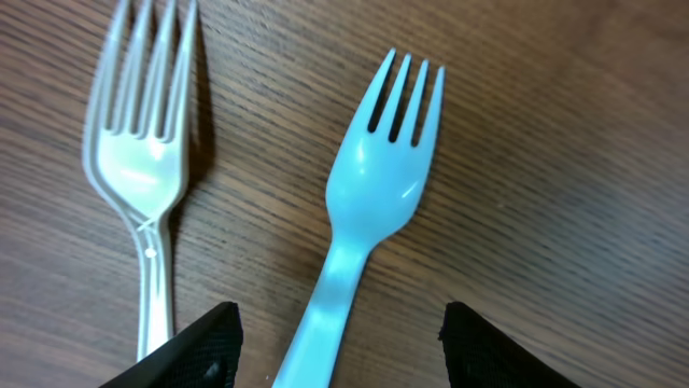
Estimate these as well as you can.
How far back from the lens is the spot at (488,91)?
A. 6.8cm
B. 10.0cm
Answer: B
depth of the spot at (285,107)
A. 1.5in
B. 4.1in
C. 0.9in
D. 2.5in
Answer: B
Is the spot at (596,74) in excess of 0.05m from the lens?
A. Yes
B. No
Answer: A
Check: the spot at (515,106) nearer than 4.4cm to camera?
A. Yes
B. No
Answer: B
